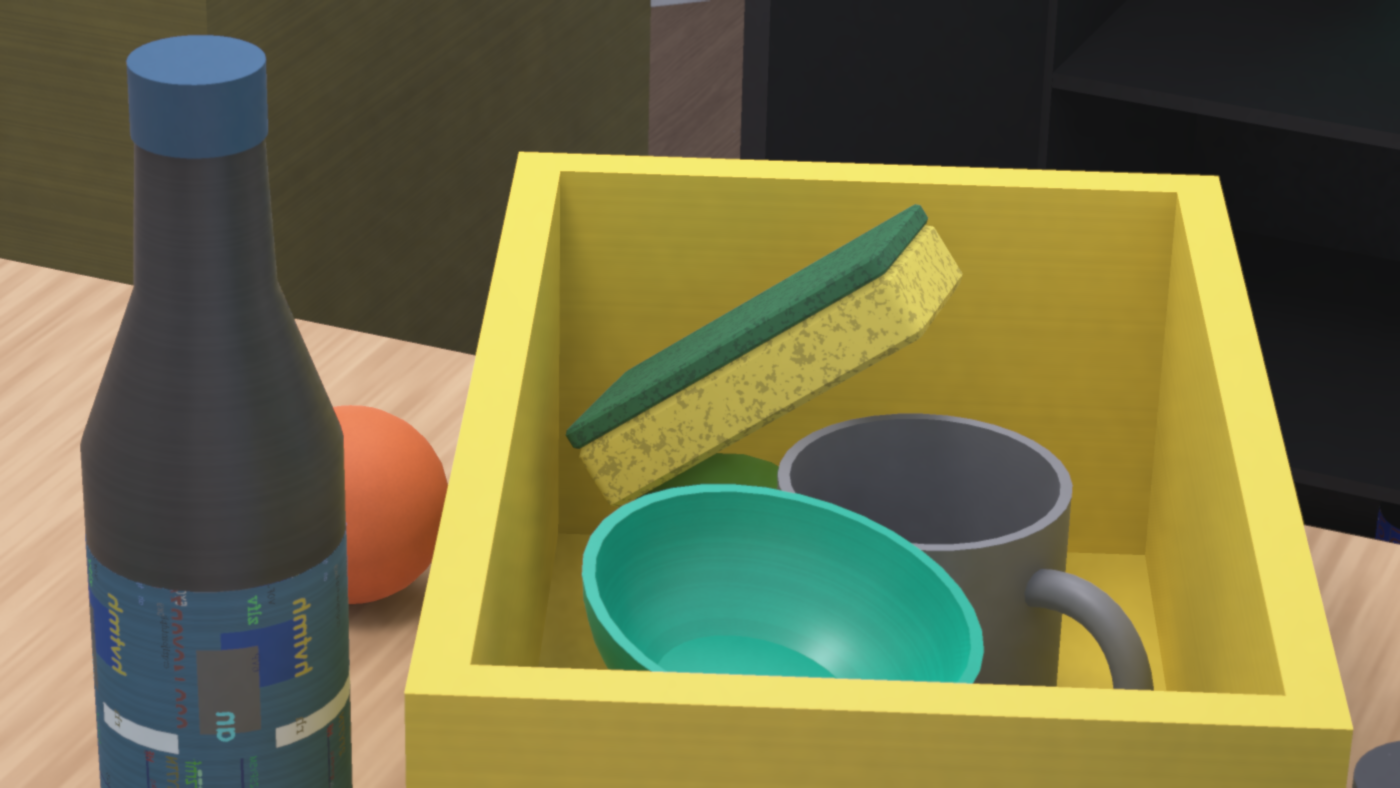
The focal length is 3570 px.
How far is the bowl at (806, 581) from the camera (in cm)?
87.8
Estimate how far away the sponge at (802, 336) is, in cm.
97.3
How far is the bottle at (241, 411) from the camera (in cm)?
80.1
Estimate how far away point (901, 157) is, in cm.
176.2
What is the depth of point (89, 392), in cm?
114.7
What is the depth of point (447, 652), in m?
0.769
